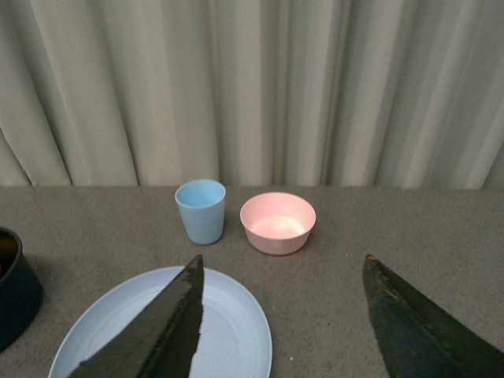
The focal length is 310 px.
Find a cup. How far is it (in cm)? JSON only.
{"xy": [201, 211], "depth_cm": 45.6}
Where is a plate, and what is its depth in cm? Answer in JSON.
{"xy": [228, 331], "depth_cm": 36.6}
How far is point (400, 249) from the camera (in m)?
0.49
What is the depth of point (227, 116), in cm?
60.6
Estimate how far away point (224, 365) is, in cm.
33.3
